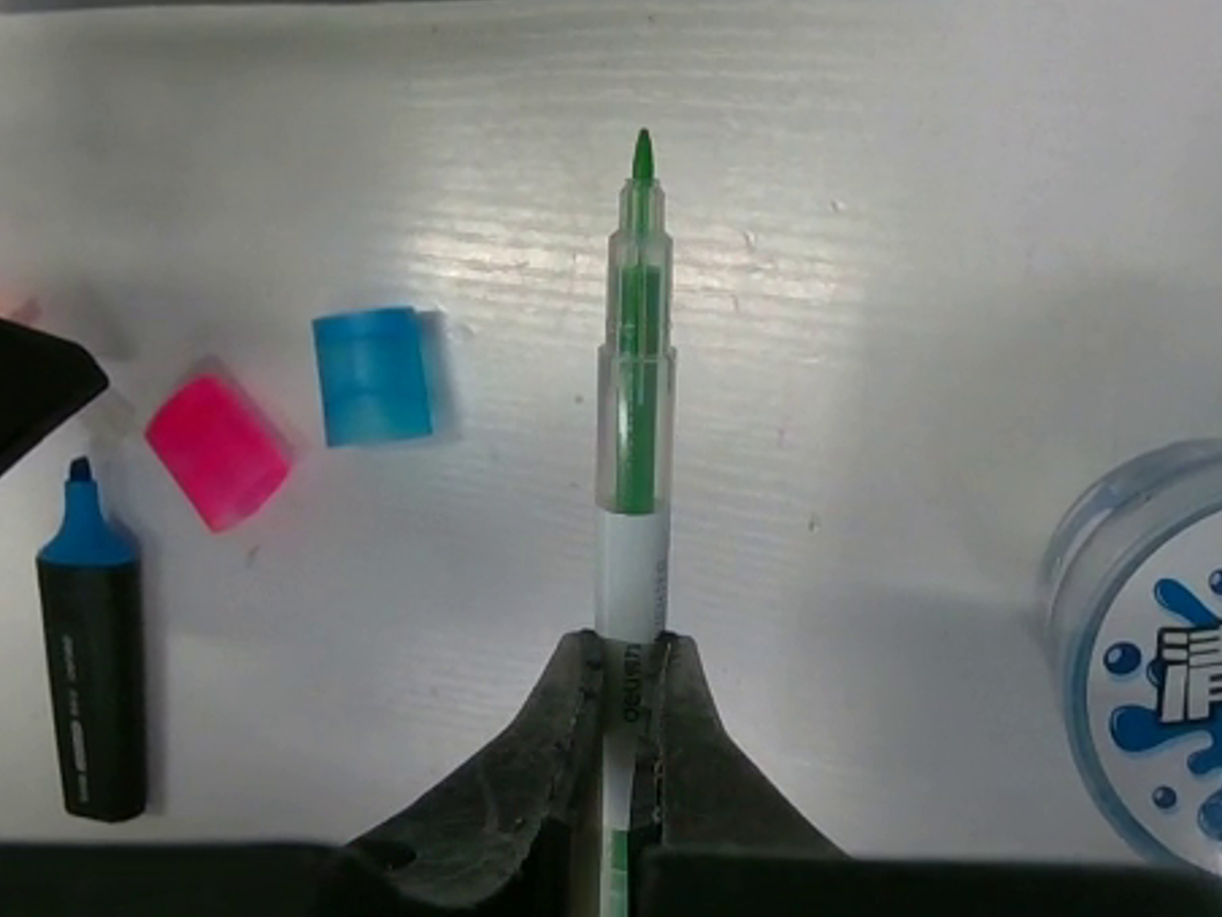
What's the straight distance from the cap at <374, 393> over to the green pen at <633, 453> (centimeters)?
It comes to 13.0 centimeters.
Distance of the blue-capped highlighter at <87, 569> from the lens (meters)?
I'd estimate 0.272 meters.
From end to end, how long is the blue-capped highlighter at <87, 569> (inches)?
around 3.8 inches
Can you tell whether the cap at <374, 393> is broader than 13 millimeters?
yes
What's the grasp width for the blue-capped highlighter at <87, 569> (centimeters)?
My estimate is 2.4 centimeters.
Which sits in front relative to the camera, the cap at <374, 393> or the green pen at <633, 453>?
The green pen sits closer.
